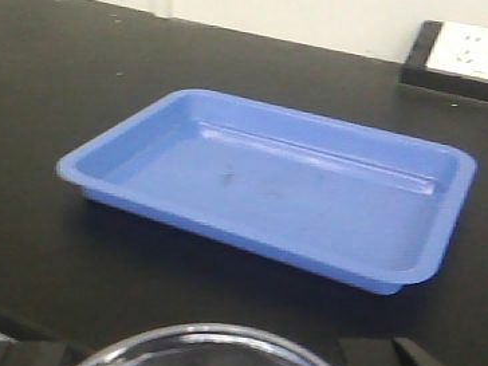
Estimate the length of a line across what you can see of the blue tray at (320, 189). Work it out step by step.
Physical size ≈ 32.5 cm
Edge pixels: (121, 123), (450, 232)
Size in pixels = √((450 − 121)² + (232 − 123)²) = 347 px
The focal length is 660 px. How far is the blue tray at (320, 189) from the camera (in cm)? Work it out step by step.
Depth = focal length × physical size ÷ size in pixels = 660 × 32.5 ÷ 347 = 61.8 cm
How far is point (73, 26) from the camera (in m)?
1.055
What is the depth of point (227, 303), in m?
0.481
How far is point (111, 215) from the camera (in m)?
0.573
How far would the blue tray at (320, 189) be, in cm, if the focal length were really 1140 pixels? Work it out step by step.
Depth = focal length × physical size ÷ size in pixels = 1140 × 32.5 ÷ 347 = 106.8 cm
